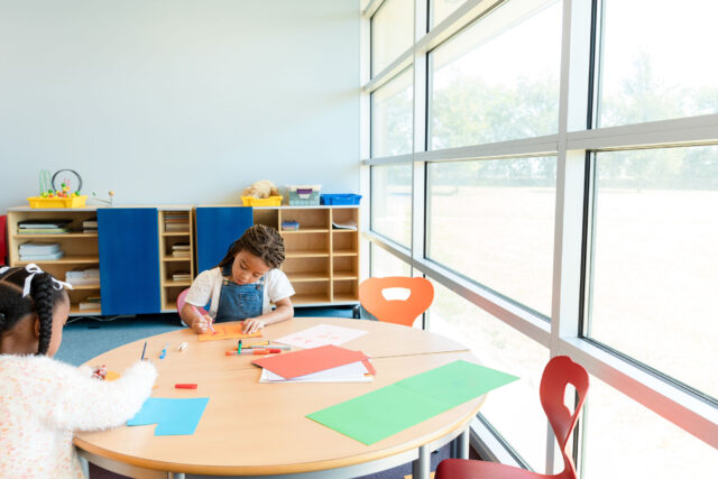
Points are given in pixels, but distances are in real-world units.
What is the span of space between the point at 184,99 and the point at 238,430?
177 inches

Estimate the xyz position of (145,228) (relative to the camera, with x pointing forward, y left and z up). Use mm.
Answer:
(4762, 1924, 101)

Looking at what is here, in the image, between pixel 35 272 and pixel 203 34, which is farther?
pixel 203 34

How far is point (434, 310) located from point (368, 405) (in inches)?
86.5

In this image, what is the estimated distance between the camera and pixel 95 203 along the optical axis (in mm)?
5137

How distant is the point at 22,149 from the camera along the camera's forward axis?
4.99 meters

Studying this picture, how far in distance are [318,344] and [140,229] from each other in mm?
3307

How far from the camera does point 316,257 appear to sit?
5.53 metres

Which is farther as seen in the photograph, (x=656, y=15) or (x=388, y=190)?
(x=388, y=190)

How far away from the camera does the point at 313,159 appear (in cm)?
550

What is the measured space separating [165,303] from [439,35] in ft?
11.4

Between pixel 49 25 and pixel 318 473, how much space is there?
208 inches

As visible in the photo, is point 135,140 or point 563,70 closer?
point 563,70

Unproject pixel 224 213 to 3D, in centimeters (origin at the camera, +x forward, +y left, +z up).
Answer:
(486, 123, 24)

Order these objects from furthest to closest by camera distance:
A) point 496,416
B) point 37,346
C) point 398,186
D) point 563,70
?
point 398,186
point 496,416
point 563,70
point 37,346

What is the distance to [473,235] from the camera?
9.60 feet

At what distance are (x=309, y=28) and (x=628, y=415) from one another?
15.5 feet

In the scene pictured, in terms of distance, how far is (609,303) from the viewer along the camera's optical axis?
1788mm

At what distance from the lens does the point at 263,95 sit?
17.5ft

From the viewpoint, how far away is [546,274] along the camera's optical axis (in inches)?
86.8

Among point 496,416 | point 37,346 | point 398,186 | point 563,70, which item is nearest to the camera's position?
point 37,346

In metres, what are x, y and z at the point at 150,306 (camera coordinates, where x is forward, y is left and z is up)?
(4.84, 1.91, -0.62)

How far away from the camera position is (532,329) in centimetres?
207
